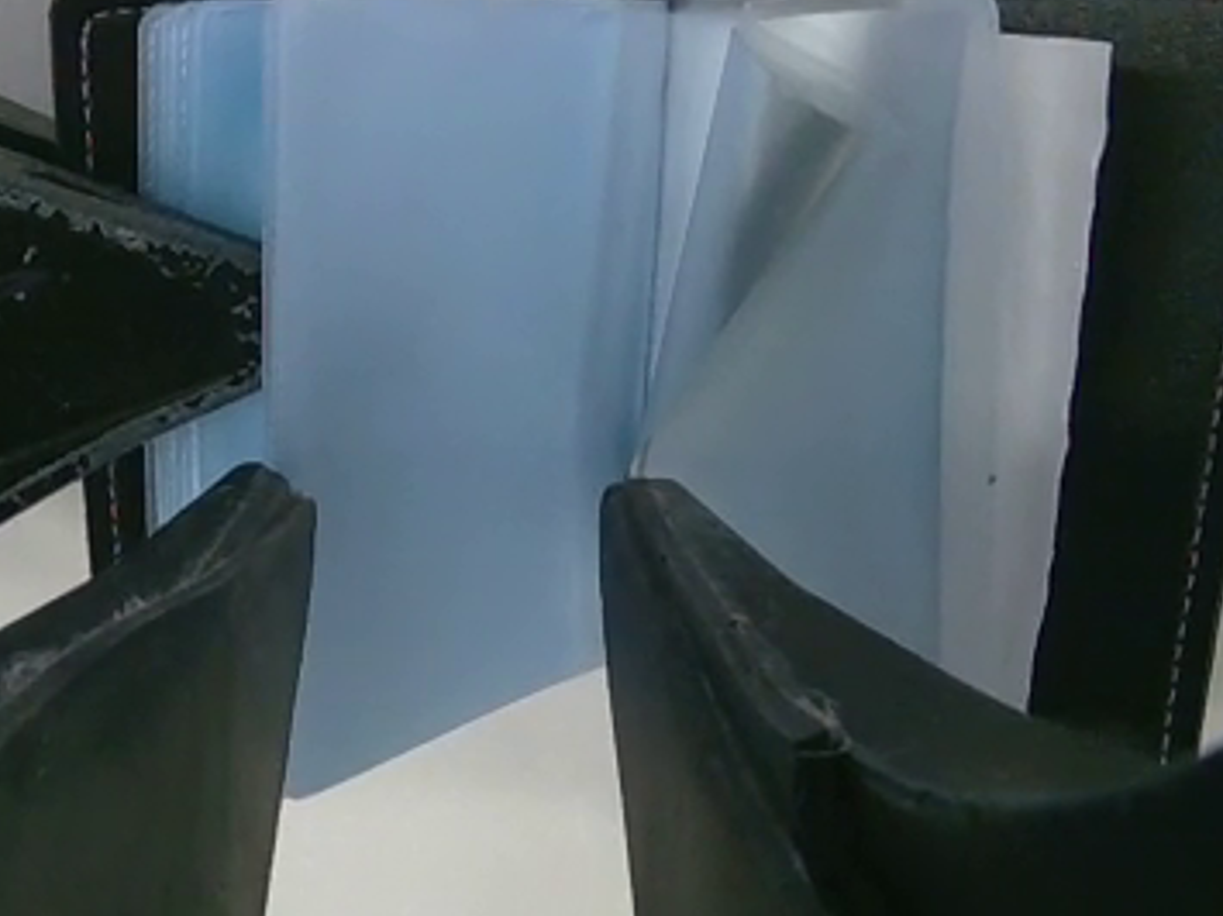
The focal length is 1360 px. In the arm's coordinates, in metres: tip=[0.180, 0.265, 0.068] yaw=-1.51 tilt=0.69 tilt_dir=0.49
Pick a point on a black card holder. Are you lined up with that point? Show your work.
Black card holder: at (1207, 36)
Going straight down, the gripper lands at: (483, 470)
Error right in the image ≈ 0.076 m
Error up in the image ≈ 0.050 m
Image right, in the arm's axes = (cos(yaw), sin(yaw)) = (cos(-1.51), sin(-1.51)) = (0.061, -0.998)
Image up, in the arm's axes = (-sin(yaw), cos(yaw)) = (0.998, 0.061)
Move = error right · image right + error up · image up = 0.076 · (0.061, -0.998) + 0.050 · (0.998, 0.061) = (0.055, -0.073) m
New position = tip + move = (0.180, 0.265) + (0.055, -0.073) = (0.235, 0.192) m
Distance to move = √(0.055² + (-0.073)²) = 0.091 m
Lined up (within 0.02 m)? 0.091 ≥ 0.02, so no
